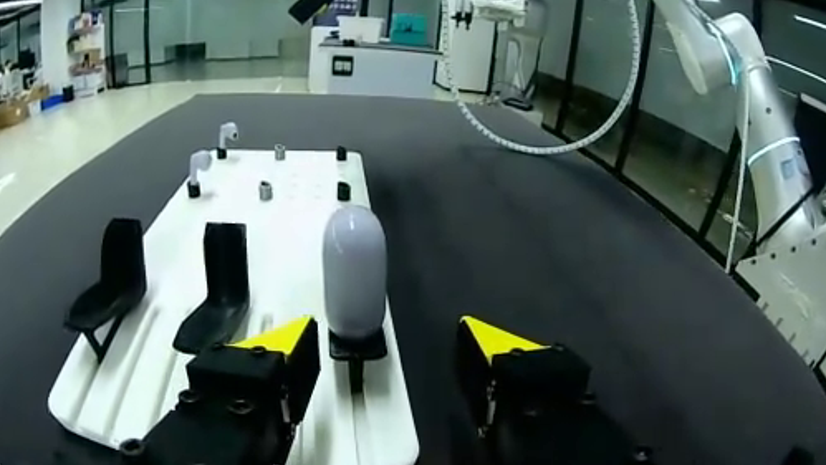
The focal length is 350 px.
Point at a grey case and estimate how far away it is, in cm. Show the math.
Position in the image: (355, 265)
Endpoints: (323, 272), (386, 272)
Size in the image = 386 − 323 = 63 px
Actual size ≈ 2.1 cm
Depth = focal length × actual size ÷ size in the image = 350 × 2.1 ÷ 63 = 11.7 cm
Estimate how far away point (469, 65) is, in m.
4.124
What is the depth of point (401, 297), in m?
0.181
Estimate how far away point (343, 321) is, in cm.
11.4
